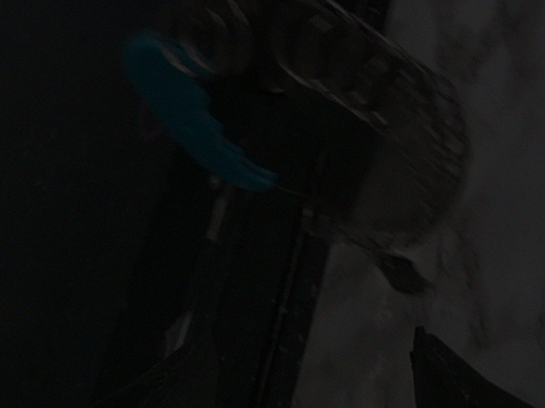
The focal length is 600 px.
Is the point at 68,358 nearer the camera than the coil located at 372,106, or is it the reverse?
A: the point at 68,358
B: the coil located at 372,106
B: the coil located at 372,106
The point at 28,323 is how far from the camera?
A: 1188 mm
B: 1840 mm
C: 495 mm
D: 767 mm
C: 495 mm
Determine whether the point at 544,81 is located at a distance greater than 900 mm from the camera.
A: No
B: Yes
A: No
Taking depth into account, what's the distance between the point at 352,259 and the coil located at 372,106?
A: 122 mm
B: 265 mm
B: 265 mm
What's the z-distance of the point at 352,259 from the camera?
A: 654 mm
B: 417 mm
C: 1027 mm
B: 417 mm
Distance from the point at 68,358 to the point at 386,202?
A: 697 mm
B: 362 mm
B: 362 mm
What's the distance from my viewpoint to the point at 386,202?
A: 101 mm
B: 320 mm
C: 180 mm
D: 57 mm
C: 180 mm
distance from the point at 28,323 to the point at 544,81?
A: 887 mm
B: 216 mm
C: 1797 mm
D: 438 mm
D: 438 mm
